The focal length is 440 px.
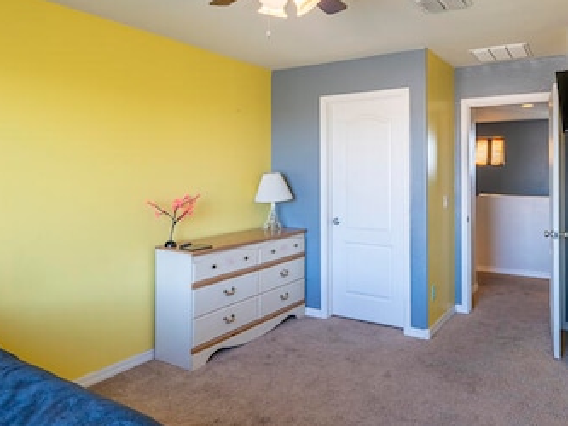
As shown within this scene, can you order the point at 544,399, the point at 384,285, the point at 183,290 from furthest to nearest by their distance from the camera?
1. the point at 384,285
2. the point at 183,290
3. the point at 544,399

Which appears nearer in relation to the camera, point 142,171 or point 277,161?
point 142,171

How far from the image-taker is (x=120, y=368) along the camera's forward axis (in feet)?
10.9

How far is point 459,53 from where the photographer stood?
11.9ft

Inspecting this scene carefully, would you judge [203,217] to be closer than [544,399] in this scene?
No

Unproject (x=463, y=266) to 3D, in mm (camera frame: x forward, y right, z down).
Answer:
(4388, 1848, 526)

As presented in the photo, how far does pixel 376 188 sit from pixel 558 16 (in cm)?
195

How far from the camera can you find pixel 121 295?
3307 mm

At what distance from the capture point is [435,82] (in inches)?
147

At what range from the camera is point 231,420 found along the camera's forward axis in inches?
106

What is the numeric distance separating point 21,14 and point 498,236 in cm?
577

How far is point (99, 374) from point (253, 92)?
2678 millimetres

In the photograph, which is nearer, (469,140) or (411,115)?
(411,115)

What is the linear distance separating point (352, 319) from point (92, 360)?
219 cm

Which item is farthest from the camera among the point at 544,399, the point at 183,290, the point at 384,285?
the point at 384,285

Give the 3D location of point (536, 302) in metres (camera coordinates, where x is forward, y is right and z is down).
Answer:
(4.58, 2.72, 0.94)

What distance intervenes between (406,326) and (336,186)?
4.60 feet

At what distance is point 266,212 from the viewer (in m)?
4.49

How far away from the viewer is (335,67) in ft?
13.2

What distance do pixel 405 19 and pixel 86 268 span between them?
8.97 ft

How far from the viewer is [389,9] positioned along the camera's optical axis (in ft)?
8.64

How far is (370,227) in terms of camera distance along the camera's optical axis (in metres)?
4.00

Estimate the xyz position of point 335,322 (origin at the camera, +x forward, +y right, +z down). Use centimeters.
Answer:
(417, 50, 100)
